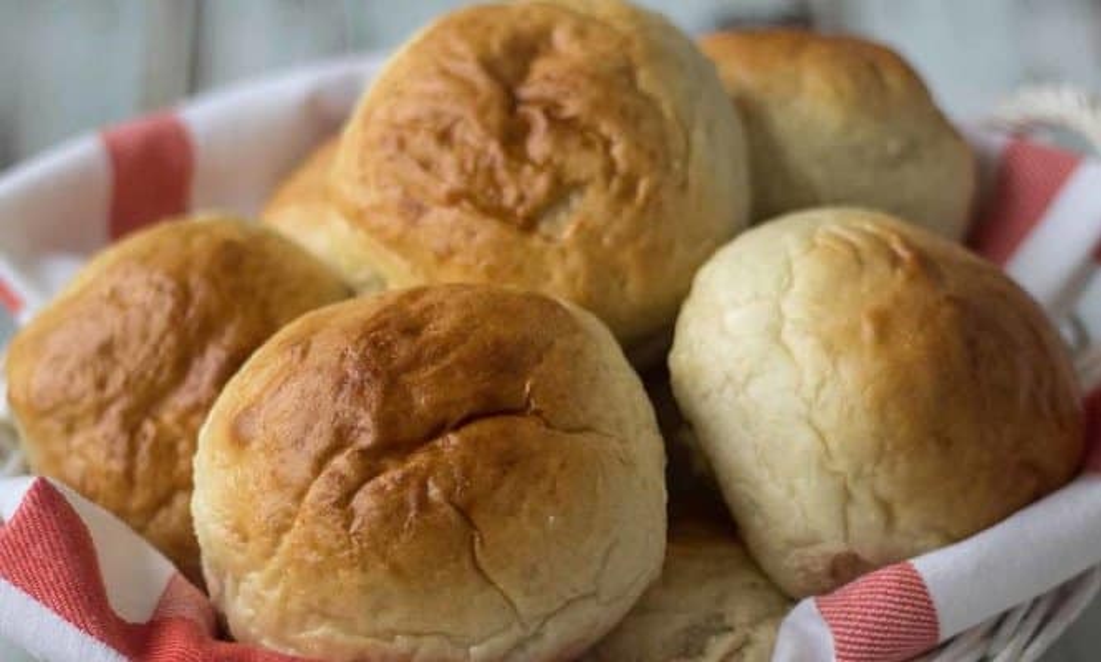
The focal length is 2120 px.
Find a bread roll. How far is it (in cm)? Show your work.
Pixel: (868, 394)
Edges: (676, 331), (1076, 460)
Size in pixels = sqrt((1076 - 676)**2 + (460 - 331)**2) = 420 px
Real size ~ 8.0 cm
Distance from the camera = focal length * real size / size in pixels = 2120 * 8.0 / 420 = 40.4 cm
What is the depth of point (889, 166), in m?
0.48
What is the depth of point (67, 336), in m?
0.44
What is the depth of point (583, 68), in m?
0.45
